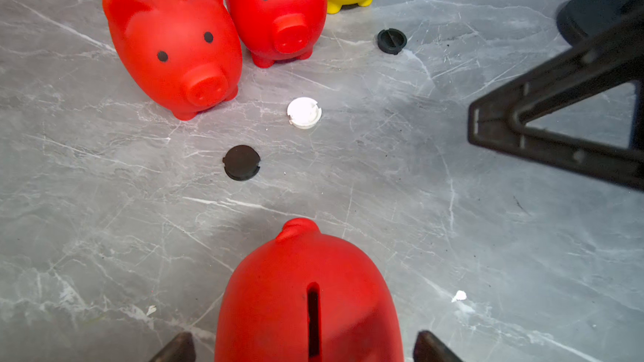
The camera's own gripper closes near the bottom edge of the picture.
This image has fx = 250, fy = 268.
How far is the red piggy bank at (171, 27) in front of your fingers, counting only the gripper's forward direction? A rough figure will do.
Around 6 inches
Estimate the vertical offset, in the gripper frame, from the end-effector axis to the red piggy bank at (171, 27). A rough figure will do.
5 inches up
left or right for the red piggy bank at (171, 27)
Left
